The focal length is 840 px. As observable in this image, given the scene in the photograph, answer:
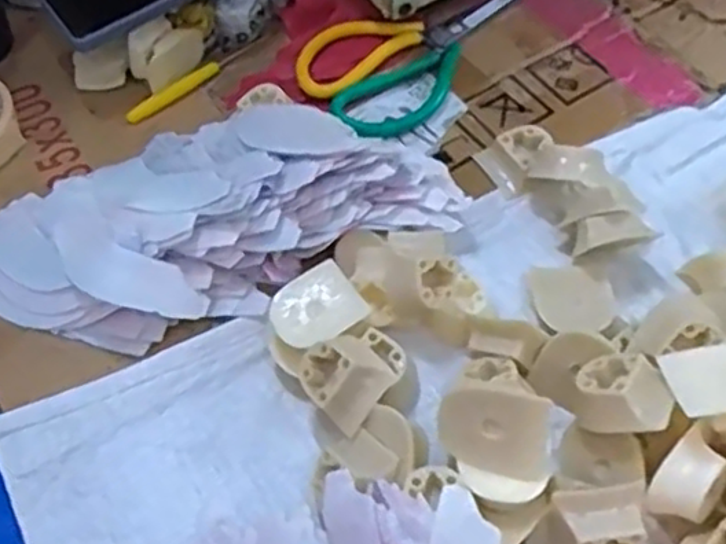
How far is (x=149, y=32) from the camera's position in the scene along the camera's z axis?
0.57 metres

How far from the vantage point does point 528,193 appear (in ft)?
1.82

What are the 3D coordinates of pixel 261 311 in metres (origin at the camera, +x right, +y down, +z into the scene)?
(-0.061, 0.023, 0.499)

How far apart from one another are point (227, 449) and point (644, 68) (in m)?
0.40

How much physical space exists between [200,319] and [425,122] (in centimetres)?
21.4

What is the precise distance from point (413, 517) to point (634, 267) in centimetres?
23.3

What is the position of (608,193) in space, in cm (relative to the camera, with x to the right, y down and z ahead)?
(14.0, -4.6, 50.8)

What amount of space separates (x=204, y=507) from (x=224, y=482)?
1.7cm

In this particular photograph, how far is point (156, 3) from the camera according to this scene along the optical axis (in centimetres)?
55.5

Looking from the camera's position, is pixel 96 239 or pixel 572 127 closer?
pixel 96 239

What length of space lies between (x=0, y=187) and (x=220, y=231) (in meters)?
0.18

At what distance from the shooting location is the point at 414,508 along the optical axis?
381 mm

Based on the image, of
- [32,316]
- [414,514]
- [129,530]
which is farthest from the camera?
[32,316]

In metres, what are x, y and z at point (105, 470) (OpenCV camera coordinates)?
(-0.138, 0.106, 0.440)

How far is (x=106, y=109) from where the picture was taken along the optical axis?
590 mm

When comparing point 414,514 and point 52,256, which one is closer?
point 414,514

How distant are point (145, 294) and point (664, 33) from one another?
1.400 feet

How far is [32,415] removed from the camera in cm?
44.4

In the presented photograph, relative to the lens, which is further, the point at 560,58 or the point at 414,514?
the point at 560,58

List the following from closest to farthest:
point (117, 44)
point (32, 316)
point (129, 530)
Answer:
point (129, 530)
point (32, 316)
point (117, 44)

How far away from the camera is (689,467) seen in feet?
1.34

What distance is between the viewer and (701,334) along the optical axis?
17.72 inches

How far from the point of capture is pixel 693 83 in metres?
0.61
